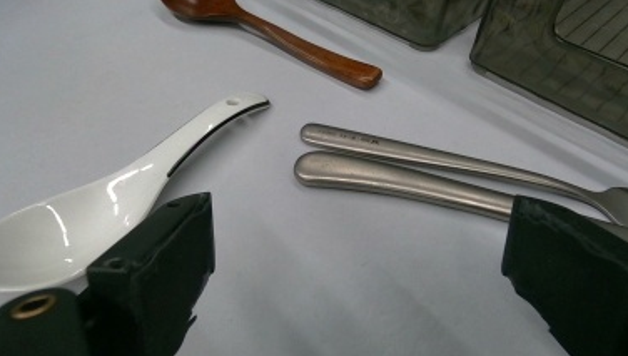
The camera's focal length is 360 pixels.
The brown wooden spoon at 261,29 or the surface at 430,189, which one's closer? The surface at 430,189.
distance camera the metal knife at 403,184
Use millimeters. About 149 mm.
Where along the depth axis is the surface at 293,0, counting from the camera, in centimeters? About 26.4 cm.
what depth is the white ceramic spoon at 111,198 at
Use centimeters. About 14.4 cm.
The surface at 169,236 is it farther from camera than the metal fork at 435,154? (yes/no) No.
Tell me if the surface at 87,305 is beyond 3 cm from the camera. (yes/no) Yes.
